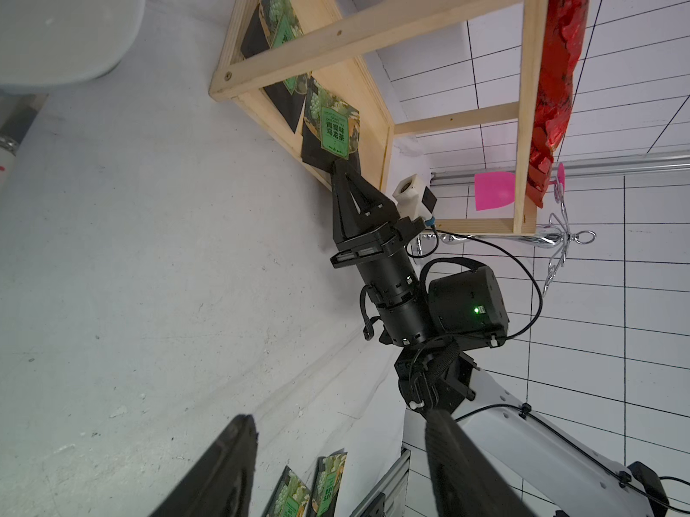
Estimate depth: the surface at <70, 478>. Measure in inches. roughly 6.1 inches
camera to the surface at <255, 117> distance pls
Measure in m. roughly 0.234 meters
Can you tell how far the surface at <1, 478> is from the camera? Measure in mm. roughly 132 millimeters
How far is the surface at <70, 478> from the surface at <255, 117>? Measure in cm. roughly 25.1 centimeters
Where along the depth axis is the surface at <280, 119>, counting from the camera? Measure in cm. roughly 25.5 centimeters
